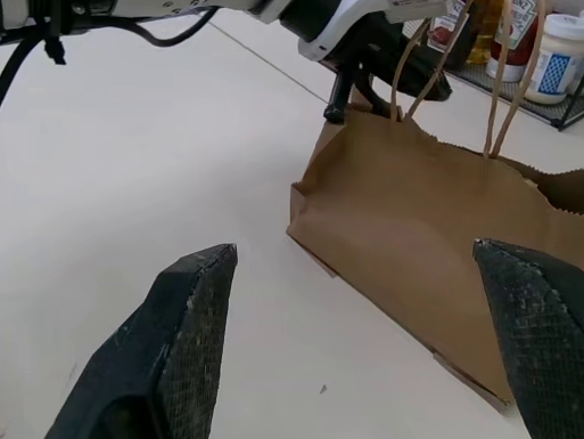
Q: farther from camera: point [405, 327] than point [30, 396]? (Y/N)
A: Y
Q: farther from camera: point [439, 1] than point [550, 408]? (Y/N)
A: Y
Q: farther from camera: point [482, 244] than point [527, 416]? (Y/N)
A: Y
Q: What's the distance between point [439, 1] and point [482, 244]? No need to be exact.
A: It's about 20 centimeters.
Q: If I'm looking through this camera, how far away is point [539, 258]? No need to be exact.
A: Estimated at 8 centimeters.
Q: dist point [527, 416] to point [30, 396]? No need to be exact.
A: ~28 centimeters
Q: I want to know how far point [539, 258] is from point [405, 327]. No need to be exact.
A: About 24 centimeters, straight-line.
